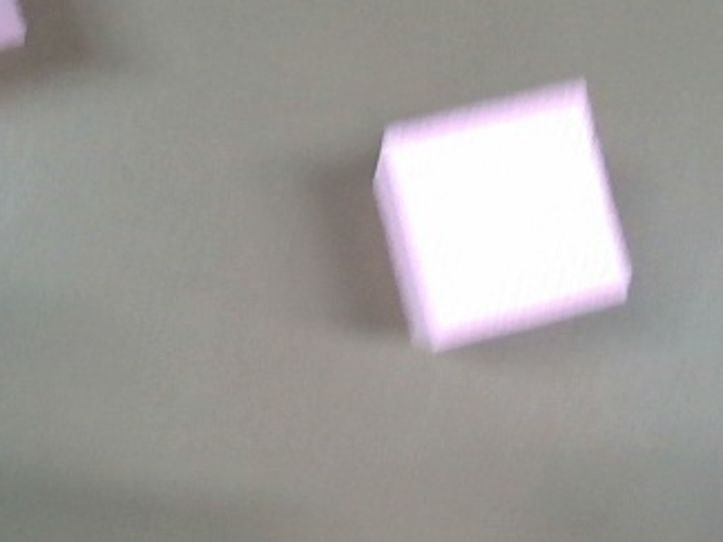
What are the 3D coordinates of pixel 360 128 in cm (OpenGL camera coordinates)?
(0.0, 4.9, -31.2)

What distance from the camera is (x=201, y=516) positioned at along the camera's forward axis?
302 mm

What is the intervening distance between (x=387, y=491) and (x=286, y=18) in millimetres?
170

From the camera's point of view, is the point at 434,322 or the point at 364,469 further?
the point at 364,469

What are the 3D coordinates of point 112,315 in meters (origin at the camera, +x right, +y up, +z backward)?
(-0.086, -0.016, -0.305)

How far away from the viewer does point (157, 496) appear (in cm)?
30.2

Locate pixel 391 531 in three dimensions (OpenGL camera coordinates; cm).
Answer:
(1.1, -9.4, -30.4)

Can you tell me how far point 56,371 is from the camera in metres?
0.30

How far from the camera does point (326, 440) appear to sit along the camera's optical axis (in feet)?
1.00

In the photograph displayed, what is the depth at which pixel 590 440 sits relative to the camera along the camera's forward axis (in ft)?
1.01

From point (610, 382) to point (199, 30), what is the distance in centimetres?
19.1

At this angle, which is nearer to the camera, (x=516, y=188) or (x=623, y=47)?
(x=516, y=188)

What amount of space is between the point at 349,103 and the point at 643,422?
0.514ft

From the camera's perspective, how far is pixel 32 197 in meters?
0.31

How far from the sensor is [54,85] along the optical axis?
0.31m

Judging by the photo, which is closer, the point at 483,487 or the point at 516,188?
the point at 516,188

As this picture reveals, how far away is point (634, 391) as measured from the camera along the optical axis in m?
0.31

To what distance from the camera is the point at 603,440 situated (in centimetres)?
30.9

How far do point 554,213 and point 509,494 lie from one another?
11.2 centimetres

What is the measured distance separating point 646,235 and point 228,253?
15.0 cm

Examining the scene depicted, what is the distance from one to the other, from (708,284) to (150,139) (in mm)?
206
